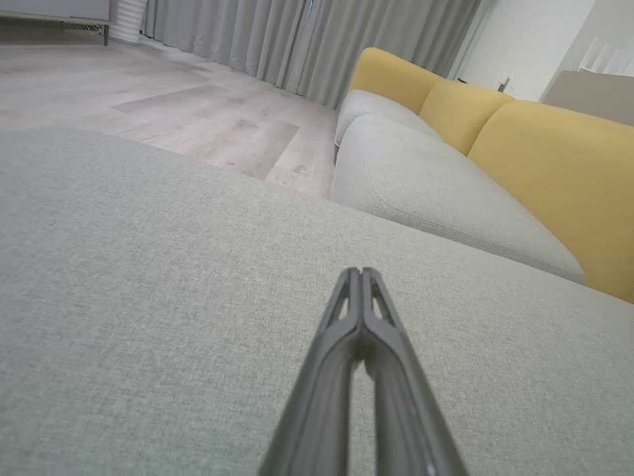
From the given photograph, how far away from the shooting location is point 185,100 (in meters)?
1.915

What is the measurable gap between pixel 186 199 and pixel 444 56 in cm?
368.8

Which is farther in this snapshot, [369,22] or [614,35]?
[369,22]

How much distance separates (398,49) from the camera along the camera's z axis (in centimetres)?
319.7

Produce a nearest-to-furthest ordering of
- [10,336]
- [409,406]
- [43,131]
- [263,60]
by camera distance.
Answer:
[409,406] < [10,336] < [43,131] < [263,60]

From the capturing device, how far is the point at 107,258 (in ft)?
0.692

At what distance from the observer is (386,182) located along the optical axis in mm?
667

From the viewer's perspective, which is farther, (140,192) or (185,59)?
(185,59)

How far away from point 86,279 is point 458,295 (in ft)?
0.914

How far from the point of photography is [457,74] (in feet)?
9.808

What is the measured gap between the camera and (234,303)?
20.6 centimetres

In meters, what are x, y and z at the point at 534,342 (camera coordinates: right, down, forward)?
(0.188, 0.091, 0.254)

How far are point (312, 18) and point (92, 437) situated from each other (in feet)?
12.242

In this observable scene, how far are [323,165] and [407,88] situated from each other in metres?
1.308

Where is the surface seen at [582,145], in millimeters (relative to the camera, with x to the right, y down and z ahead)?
(766, -273, 847)

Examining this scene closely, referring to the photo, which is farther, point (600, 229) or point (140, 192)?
point (600, 229)

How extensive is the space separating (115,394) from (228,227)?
15.4 centimetres

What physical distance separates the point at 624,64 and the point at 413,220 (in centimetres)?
175.9

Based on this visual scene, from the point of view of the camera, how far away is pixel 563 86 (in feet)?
4.760

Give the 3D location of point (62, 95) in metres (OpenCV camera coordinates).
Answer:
(-1.028, -0.577, 1.417)

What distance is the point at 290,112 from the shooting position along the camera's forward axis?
2604 millimetres

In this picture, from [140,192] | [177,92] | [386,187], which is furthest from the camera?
[177,92]

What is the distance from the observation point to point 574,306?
35.1 cm
